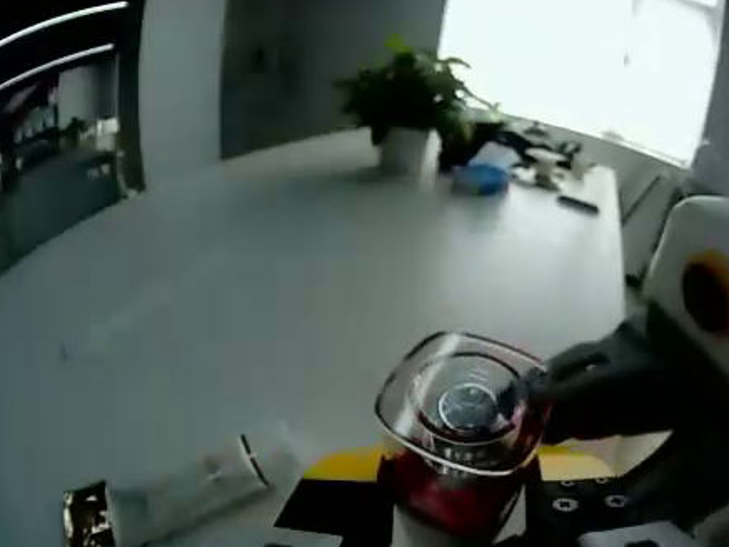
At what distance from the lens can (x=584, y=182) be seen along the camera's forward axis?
1035 millimetres

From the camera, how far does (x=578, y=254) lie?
552 millimetres

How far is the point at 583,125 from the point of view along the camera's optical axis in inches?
67.72

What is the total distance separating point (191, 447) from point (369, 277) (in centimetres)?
31.4

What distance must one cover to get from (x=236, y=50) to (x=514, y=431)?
337.6 cm

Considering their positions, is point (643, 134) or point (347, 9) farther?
point (347, 9)

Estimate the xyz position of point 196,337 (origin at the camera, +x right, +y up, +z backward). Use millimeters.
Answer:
(-201, -69, -377)

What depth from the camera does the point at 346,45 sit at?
7.421 ft

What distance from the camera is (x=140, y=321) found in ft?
1.318

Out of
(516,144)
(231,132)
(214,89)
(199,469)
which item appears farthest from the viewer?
(231,132)

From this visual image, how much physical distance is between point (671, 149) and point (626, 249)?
714 mm

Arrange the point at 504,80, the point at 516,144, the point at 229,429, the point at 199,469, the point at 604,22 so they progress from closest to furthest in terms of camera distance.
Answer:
the point at 199,469
the point at 229,429
the point at 516,144
the point at 604,22
the point at 504,80

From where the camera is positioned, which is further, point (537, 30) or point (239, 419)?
point (537, 30)

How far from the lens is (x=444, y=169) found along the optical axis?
0.955 metres

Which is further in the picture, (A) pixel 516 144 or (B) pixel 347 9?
(B) pixel 347 9

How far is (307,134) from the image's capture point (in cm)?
279.9

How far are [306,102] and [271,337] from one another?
8.926ft

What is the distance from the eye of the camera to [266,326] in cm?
39.5

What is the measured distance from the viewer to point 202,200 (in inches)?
30.21

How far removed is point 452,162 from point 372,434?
0.831 m

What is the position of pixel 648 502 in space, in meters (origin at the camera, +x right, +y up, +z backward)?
(0.087, -0.075, -0.068)

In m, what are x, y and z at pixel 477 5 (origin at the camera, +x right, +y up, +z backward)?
(0.601, 1.752, -1.720)

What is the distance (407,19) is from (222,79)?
158.8 centimetres
